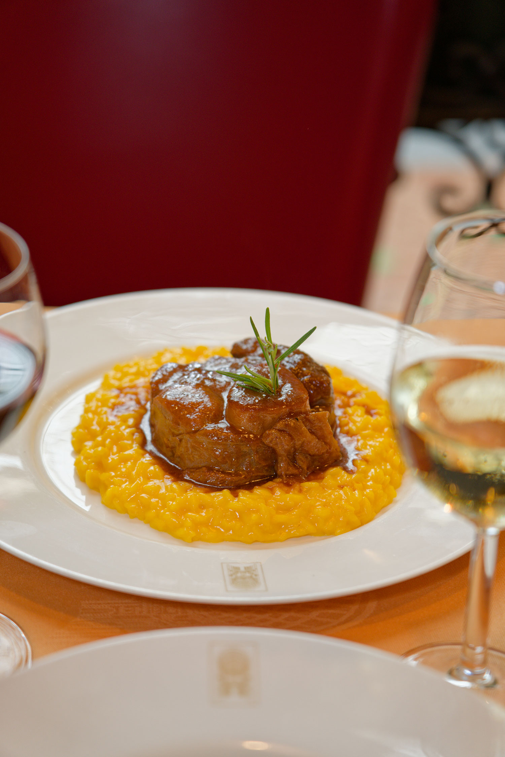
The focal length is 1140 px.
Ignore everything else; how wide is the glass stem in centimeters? around 0.9 cm
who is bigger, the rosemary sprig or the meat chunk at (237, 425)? the meat chunk
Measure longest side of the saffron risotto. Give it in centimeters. around 17.0 cm
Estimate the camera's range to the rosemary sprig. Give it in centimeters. around 62.3 cm
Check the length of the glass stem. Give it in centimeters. around 6.3 cm
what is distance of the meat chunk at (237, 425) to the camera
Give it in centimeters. around 62.5 cm
